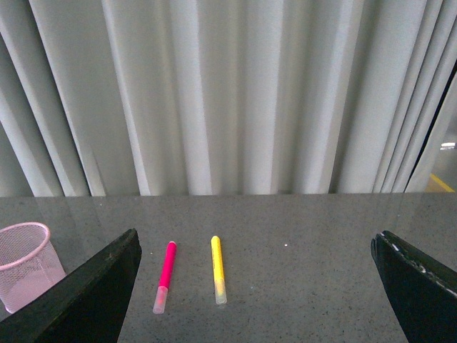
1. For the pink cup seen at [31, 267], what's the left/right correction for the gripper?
Left 26.4 centimetres.
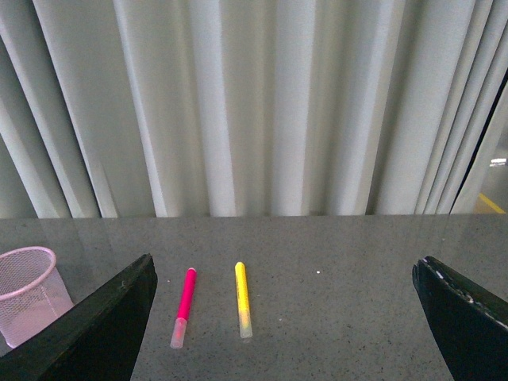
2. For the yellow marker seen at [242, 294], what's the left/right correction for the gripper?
Left 2.6 centimetres.
